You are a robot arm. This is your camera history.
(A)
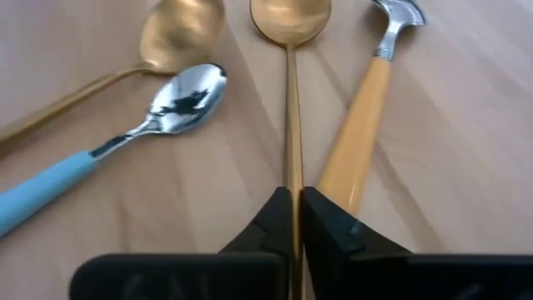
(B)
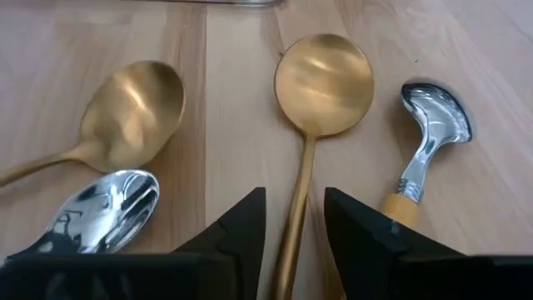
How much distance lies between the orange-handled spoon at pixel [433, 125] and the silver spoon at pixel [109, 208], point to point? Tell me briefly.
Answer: Somewhere around 13.5 centimeters.
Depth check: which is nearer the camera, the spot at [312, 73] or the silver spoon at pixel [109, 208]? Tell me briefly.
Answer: It's the silver spoon at pixel [109, 208].
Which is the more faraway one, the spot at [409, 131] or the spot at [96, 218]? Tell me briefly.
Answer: The spot at [409, 131] is further.
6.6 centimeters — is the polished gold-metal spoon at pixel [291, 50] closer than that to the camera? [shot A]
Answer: no
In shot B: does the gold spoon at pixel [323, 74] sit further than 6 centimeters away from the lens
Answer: yes
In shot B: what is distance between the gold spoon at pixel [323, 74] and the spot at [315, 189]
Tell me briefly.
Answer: 5.2 centimeters or so.
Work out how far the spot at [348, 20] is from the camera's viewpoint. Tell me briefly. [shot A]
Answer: Its depth is about 17.3 centimeters.
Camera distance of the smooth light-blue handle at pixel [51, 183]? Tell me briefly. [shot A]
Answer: I'd say 10.2 centimeters.
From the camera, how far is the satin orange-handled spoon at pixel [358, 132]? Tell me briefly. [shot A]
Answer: It's 12.3 centimeters away.
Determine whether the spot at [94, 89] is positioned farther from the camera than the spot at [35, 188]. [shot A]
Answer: yes
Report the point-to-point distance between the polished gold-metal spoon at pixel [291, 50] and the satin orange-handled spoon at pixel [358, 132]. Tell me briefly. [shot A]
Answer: Approximately 6.4 centimeters.
